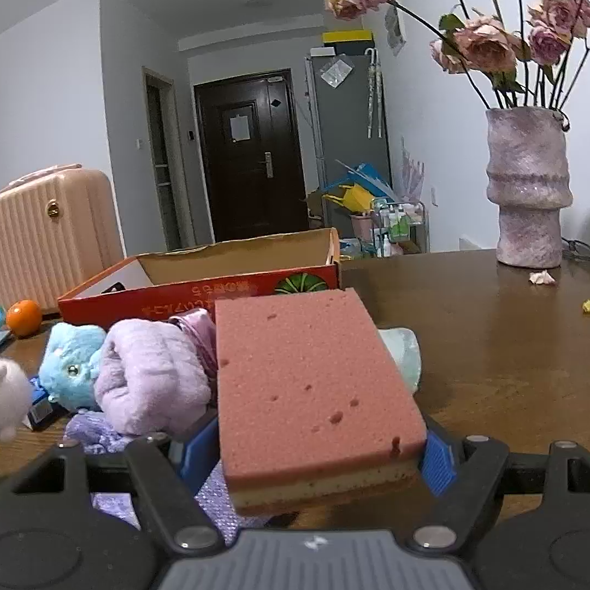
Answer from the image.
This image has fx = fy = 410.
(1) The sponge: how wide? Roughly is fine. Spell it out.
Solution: Six centimetres
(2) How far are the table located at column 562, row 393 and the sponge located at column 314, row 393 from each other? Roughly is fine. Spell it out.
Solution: Twenty-three centimetres
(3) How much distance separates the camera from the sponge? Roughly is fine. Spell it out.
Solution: Thirteen centimetres
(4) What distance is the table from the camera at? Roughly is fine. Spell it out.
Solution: Twenty-seven centimetres
